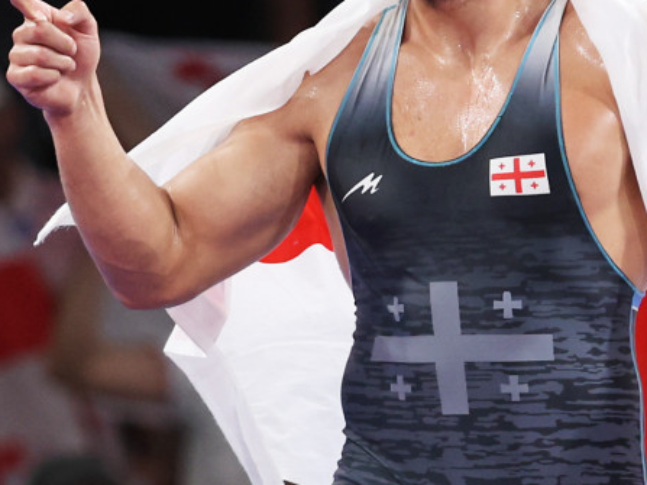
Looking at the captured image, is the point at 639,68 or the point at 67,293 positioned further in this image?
the point at 67,293

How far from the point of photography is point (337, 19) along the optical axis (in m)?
8.26

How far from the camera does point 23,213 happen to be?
53.6ft

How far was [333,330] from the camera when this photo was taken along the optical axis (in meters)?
8.68

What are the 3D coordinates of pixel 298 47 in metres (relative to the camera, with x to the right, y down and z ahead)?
(-0.04, -0.35, 8.19)

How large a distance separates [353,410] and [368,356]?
10 cm

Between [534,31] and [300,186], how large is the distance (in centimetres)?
54

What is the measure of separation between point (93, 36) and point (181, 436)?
323 inches

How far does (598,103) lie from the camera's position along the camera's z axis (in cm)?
775

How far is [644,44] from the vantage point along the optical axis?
774cm

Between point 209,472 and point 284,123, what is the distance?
22.5ft

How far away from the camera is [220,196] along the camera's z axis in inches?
311

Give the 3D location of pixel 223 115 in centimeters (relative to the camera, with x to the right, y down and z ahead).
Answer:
(-18, -22, 819)

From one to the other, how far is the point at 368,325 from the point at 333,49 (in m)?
0.61

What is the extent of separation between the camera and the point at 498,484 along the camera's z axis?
753 centimetres

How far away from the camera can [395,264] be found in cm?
768

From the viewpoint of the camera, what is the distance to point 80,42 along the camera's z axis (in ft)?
24.2

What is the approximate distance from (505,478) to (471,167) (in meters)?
0.51

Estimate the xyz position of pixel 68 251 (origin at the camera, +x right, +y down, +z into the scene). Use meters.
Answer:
(-0.88, 0.03, 16.11)

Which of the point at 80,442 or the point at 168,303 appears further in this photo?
the point at 80,442

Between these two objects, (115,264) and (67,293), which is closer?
(115,264)
